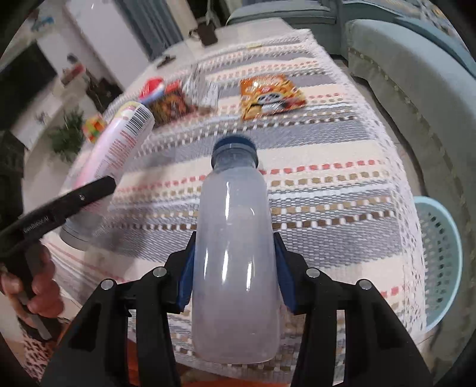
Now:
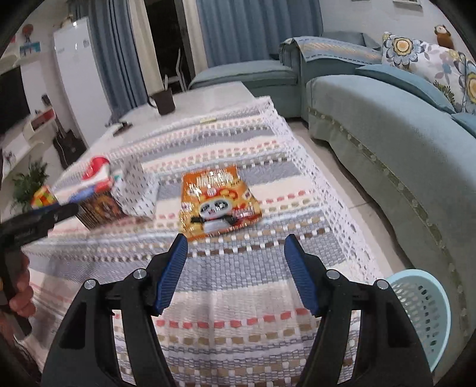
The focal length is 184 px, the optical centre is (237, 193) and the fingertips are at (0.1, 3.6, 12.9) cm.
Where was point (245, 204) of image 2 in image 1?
[293, 95]
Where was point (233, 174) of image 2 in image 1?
[282, 78]
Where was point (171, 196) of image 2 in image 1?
[230, 95]
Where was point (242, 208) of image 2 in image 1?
[291, 97]
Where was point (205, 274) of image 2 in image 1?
[263, 138]
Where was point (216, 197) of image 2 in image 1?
[269, 92]
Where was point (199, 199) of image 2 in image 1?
[255, 94]
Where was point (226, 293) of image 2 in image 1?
[281, 149]
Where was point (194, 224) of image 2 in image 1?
[254, 107]
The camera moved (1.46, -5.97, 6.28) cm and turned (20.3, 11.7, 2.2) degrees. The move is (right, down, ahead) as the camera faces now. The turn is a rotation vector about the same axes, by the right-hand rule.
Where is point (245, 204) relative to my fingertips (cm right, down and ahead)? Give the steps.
Same point in image 1: (293, 95)
Lens distortion: too large to triangulate
Depth by eye ≈ 18.9 cm
Right of the camera = (x - centre x) * depth / focal length = (245 - 237) * 18.9 / 184 = 0.8 cm
Down from the camera = (y - centre y) * depth / focal length = (204 - 193) * 18.9 / 184 = 1.1 cm
From the fingertips = (right, down, depth) - fingertips = (0.8, 1.1, 18.9) - (0.1, 3.6, 12.9) = (0.7, -2.5, 6.0) cm
Between the fingers? no
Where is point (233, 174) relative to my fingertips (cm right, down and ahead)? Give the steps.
Same point in image 1: (282, 78)
Lens distortion: too large to triangulate
Depth by eye ≈ 23.6 cm
Right of the camera = (x - centre x) * depth / focal length = (233 - 237) * 23.6 / 184 = -0.5 cm
Down from the camera = (y - centre y) * depth / focal length = (174 - 193) * 23.6 / 184 = -2.4 cm
From the fingertips = (right, down, depth) - fingertips = (-0.5, -2.4, 23.6) - (0.1, 3.6, 12.9) = (-0.6, -6.0, 10.7) cm
Between the fingers? no
